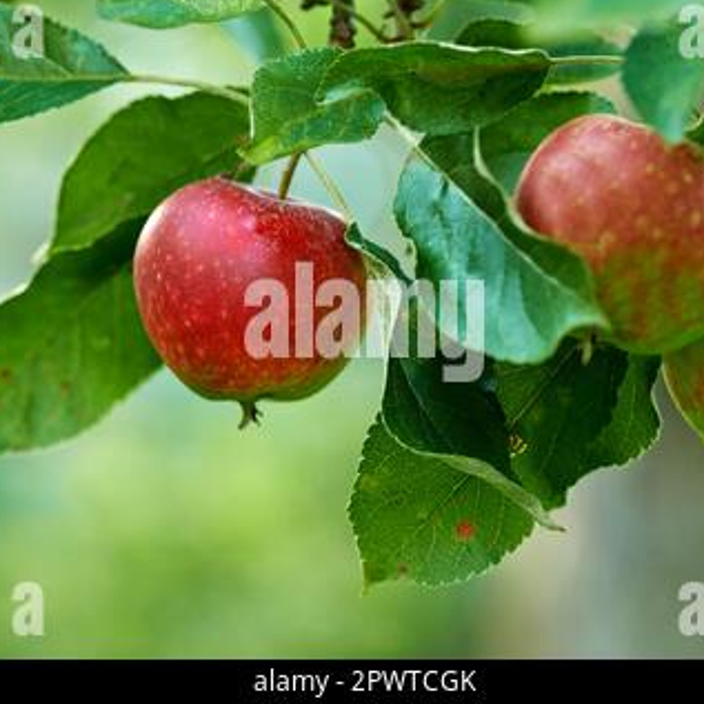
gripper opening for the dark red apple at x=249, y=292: 68 millimeters
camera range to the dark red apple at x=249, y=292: 711 millimeters
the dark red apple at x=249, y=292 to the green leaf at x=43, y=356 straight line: 117 millimeters
